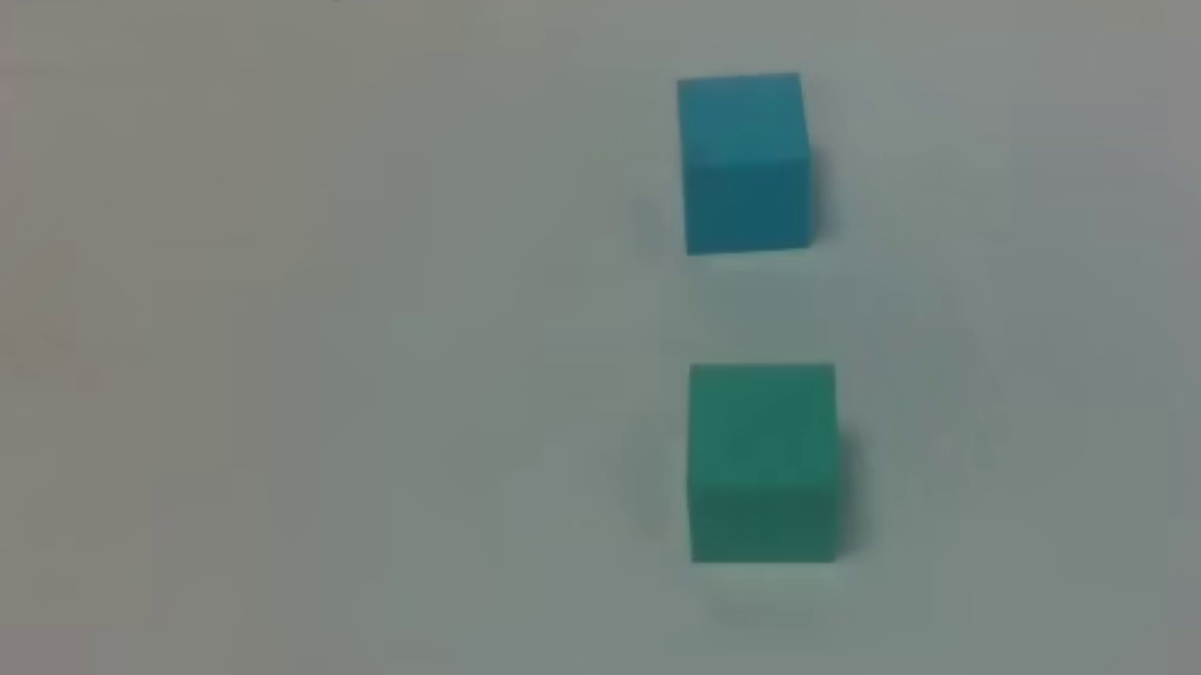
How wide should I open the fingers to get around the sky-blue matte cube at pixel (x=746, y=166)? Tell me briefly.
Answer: Approximately 4.0cm.
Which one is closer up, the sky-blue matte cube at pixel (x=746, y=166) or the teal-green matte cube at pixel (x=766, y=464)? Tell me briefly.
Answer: The teal-green matte cube is closest.
